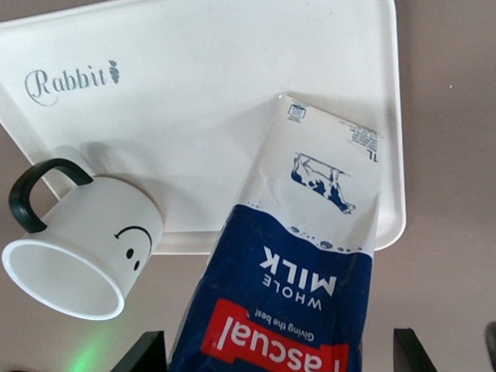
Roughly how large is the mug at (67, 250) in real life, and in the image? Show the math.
Real size ≈ 11.5 cm
Edges: (42, 301), (104, 178)
Size in the image = sqrt((104 - 42)^2 + (301 - 178)^2) = 138 px
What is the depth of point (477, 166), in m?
0.27
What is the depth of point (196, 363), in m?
0.13
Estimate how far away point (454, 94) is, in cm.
24.4
